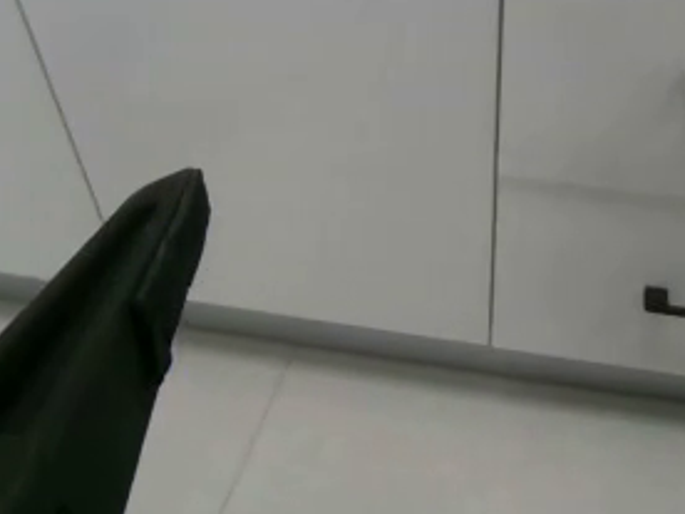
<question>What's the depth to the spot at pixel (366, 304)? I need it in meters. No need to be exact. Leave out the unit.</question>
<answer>0.77</answer>
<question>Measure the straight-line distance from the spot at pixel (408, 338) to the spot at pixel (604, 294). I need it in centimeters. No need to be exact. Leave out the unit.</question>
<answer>23</answer>
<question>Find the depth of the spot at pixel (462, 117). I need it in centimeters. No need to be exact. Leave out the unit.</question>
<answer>61</answer>
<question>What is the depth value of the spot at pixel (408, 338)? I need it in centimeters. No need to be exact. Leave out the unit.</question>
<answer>85</answer>
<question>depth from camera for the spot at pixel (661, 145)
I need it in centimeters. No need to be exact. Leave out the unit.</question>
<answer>57</answer>
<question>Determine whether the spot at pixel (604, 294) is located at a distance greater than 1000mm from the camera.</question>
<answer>Nope</answer>
